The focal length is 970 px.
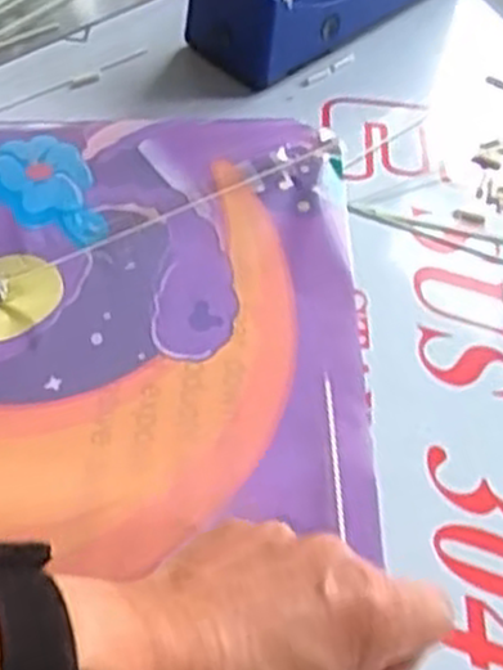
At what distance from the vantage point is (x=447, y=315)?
48.6 cm

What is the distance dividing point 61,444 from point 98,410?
23 millimetres

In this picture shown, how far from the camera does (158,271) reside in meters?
0.478

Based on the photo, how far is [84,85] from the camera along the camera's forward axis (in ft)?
1.895

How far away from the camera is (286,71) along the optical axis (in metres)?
0.582

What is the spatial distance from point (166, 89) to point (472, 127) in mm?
181

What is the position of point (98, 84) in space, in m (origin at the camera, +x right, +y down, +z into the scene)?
(-0.094, -0.154, 0.580)

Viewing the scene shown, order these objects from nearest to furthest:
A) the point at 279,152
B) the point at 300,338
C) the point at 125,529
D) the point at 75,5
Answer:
the point at 125,529 < the point at 300,338 < the point at 279,152 < the point at 75,5

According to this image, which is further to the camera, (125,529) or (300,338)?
(300,338)

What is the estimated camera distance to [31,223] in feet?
1.591

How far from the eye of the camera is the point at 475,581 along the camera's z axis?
40.7cm

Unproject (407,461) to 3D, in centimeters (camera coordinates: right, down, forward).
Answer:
(6.6, 5.4, 43.5)

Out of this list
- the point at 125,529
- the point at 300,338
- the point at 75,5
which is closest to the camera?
the point at 125,529

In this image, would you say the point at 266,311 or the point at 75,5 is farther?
the point at 75,5

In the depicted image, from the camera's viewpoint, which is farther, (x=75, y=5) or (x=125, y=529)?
(x=75, y=5)

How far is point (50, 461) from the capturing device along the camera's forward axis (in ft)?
1.368

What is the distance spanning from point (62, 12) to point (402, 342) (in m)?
0.325

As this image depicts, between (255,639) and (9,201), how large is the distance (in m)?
0.278

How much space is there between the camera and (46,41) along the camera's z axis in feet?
1.973

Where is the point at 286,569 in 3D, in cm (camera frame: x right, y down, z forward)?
(1.0, 7.3, 31.5)

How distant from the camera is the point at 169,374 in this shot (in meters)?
0.451

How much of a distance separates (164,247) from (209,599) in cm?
22.6

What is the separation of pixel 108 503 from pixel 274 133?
0.237 metres
